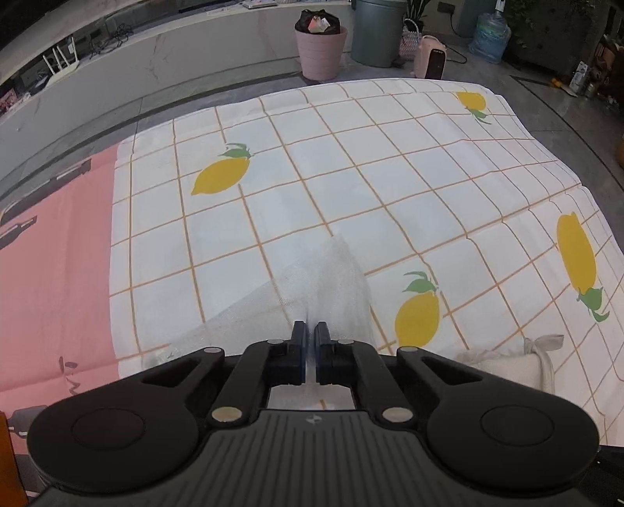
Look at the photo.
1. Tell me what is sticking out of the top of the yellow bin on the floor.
The bin is pink, not yellow; a black bag is sticking out of it.
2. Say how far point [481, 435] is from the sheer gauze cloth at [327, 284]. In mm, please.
136 mm
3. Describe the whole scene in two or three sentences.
A black two-fingered gripper reaches over a table covered with a white cloth that has a grid of orange-brown lines and printed yellow lemons, with a pink section on the left. A thin, translucent white cloth lies at the gripper's fingertips, and a whitish item with a tied-looking end is partly hidden to the right. Beyond the table, bins and other items stand on a grey floor.
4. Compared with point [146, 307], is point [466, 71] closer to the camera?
No
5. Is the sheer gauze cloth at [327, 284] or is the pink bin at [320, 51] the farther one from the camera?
The pink bin
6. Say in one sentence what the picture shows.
A black gripper is positioned at a sheer white cloth on a table covered with a lemon-print cloth, with bins on the floor behind.
